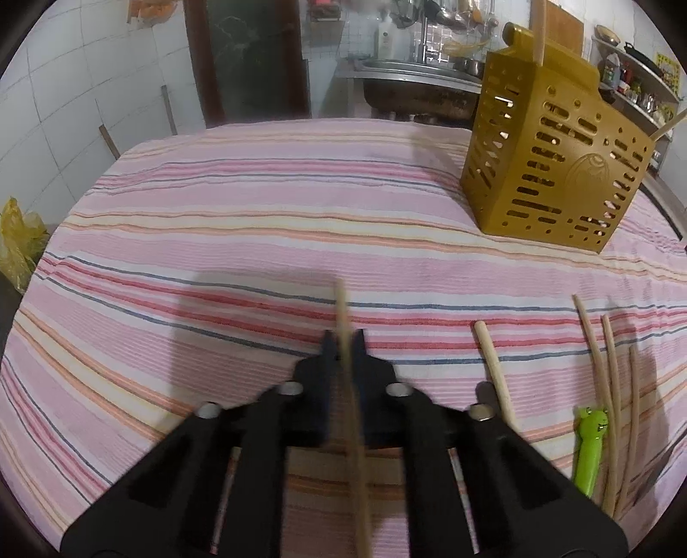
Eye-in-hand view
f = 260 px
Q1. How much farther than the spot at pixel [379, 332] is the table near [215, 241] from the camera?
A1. 4 cm.

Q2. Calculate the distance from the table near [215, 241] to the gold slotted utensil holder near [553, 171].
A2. 24 cm.

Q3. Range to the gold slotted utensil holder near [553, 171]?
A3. 13 cm.

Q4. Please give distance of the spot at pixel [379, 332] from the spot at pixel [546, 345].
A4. 10 cm.

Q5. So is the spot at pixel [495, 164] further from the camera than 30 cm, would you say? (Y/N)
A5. N.

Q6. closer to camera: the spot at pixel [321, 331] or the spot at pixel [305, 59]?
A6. The spot at pixel [321, 331].

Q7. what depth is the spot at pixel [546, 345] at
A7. 12 cm.

